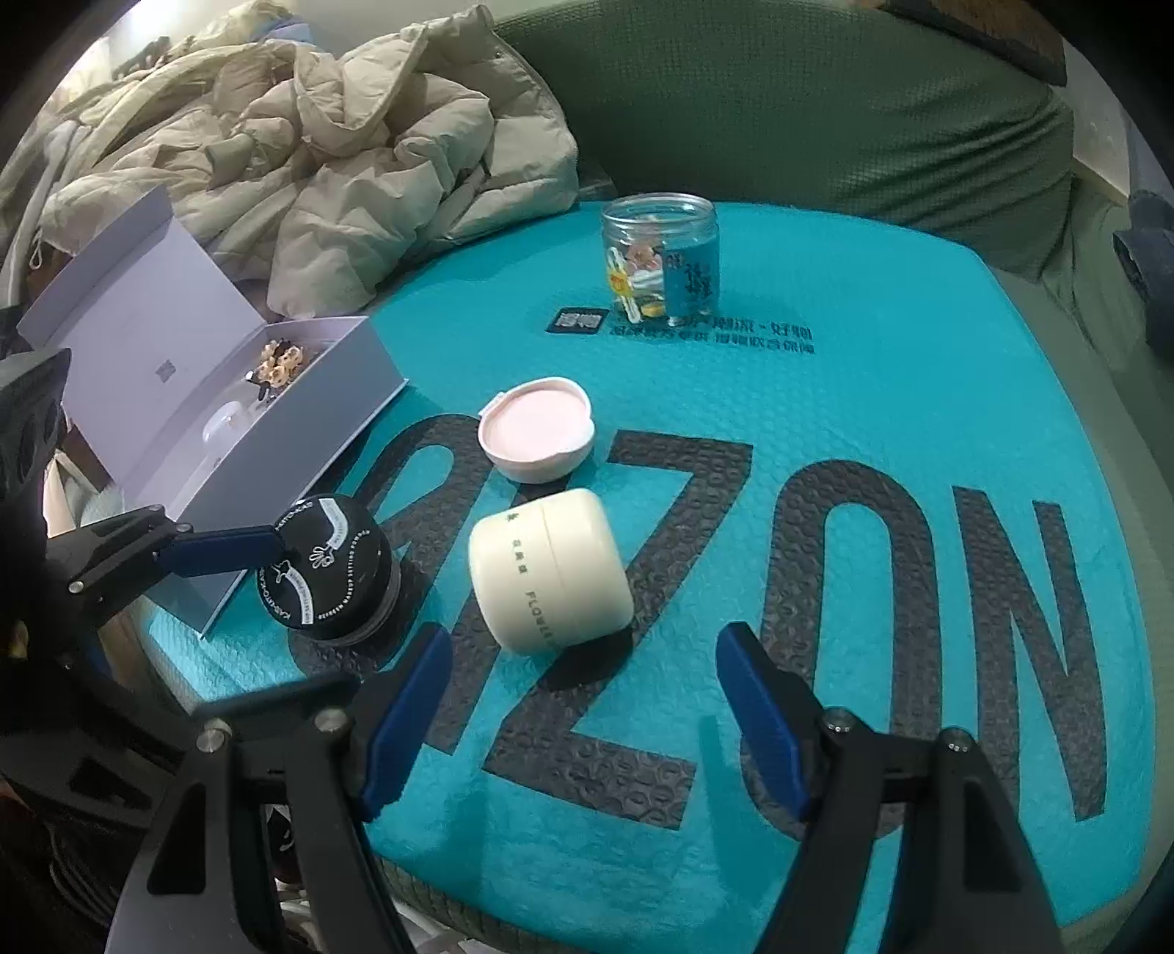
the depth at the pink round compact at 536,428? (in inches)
8.6 in

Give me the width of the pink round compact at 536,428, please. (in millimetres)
55 mm

